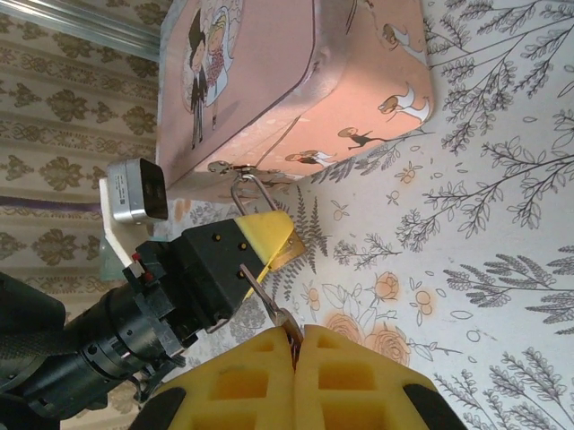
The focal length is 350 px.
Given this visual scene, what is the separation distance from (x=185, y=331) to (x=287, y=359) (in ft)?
0.48

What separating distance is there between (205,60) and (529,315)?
10.17 inches

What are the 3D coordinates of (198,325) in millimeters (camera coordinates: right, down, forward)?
(-56, 68, 215)

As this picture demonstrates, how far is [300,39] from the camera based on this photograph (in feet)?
0.53

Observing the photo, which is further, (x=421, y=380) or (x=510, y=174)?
(x=510, y=174)

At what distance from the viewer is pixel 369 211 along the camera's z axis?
236 mm

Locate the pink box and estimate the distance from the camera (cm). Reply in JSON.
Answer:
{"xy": [269, 72], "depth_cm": 18.3}

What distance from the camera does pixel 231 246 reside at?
218 mm

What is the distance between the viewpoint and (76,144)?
27.25 inches

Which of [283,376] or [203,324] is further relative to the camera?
[203,324]

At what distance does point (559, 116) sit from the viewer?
5.96 inches

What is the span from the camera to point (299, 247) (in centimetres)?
24.2

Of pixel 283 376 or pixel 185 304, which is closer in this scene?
pixel 283 376

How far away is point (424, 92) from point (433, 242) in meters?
0.08

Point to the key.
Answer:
(271, 306)

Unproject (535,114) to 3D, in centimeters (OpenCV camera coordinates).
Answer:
(11.3, -4.6, 15.9)

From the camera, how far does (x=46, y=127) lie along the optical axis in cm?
66.6

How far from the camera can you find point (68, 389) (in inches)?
8.40

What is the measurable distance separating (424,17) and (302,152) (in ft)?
0.36
